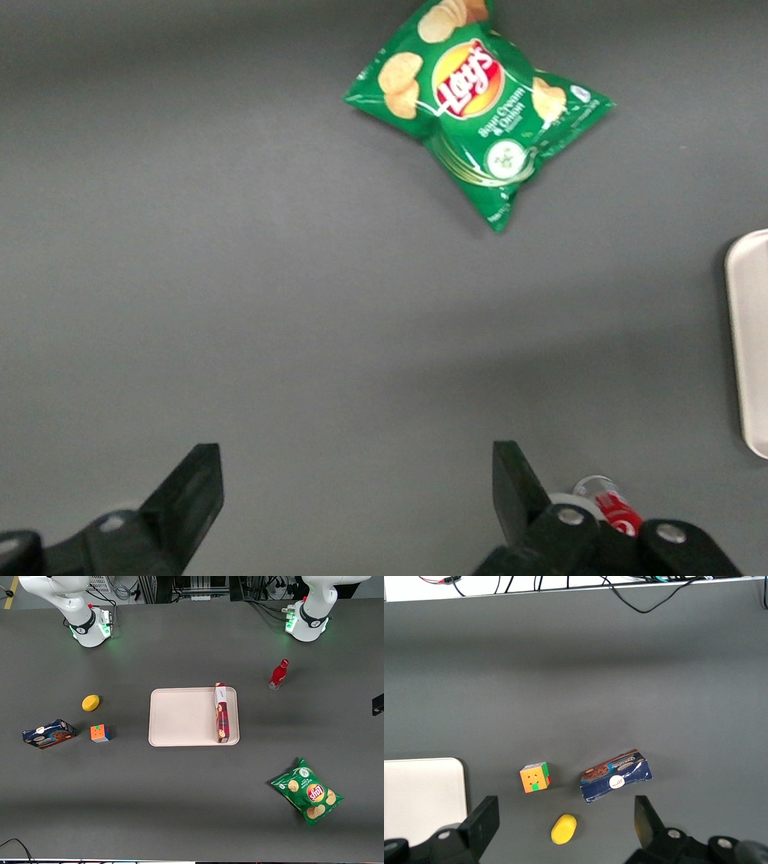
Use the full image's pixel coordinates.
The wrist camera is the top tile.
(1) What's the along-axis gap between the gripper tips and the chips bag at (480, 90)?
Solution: 288 mm
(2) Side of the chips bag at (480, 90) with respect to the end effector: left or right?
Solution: right
